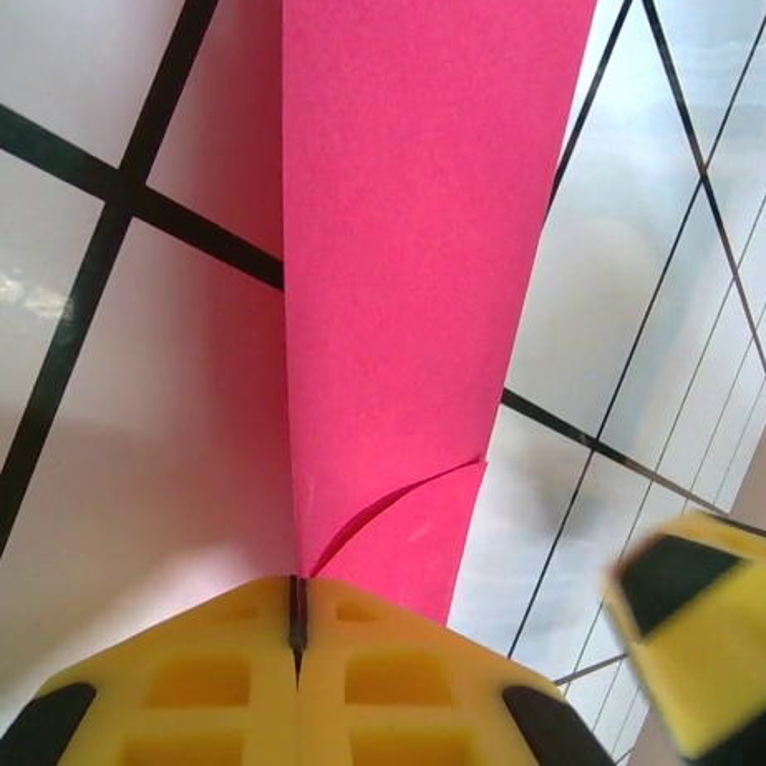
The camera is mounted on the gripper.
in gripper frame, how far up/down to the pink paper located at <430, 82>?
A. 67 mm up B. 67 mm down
A

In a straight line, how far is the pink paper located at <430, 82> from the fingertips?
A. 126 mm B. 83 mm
B

